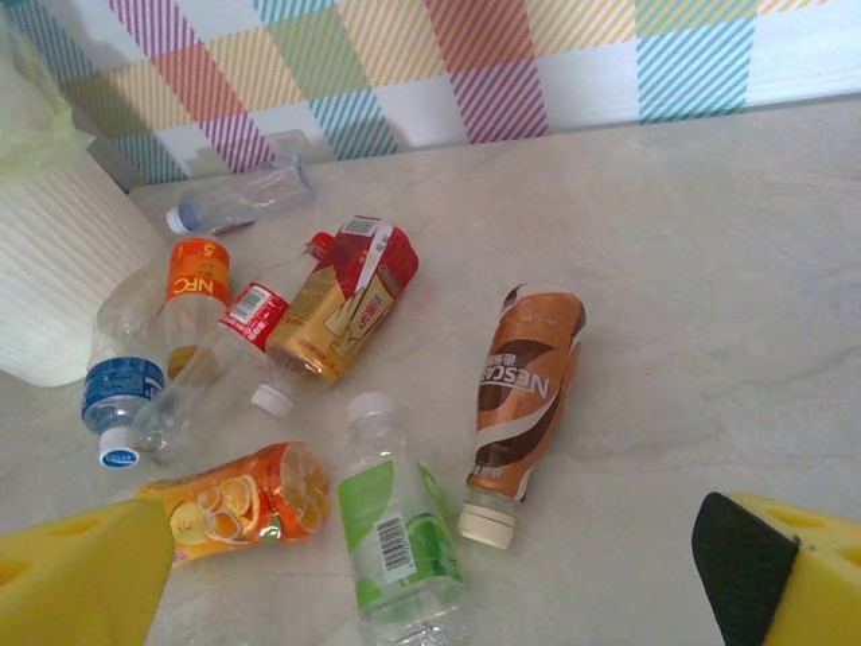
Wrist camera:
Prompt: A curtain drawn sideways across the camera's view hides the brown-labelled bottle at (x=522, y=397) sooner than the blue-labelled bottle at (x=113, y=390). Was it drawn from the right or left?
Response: right

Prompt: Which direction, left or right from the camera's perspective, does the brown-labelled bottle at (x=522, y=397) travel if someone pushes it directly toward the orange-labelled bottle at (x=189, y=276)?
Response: left

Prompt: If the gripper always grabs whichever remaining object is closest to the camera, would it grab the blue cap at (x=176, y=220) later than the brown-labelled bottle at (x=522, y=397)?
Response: yes

